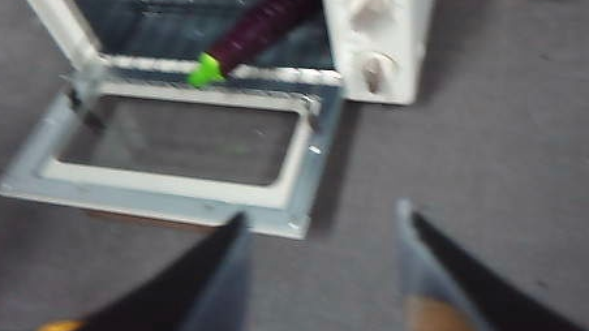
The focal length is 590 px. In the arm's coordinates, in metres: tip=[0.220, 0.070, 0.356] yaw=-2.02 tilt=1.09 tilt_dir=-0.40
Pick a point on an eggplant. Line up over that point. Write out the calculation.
Eggplant: pixel (262, 26)
Spot straight below the gripper: below the picture
Offset right in the picture ~ -0.081 m
Offset up in the picture ~ 0.334 m
Picture right, in the arm's axes = (cos(yaw), sin(yaw)) = (cos(-2.02), sin(-2.02)) = (-0.434, -0.901)
Picture up, in the arm's axes = (-sin(yaw), cos(yaw)) = (0.901, -0.434)
Move = offset right * picture right + offset up * picture up = -0.081 * (-0.434, -0.901) + 0.334 * (0.901, -0.434) = (0.336, -0.072) m
Target = tip + move = (0.220, 0.070) + (0.336, -0.072) = (0.556, -0.002) m
Length of the move = sqrt(0.336**2 + (-0.072)**2) = 0.344 m
Lined up already (within 0.02 m)? 0.344 >= 0.02, so no
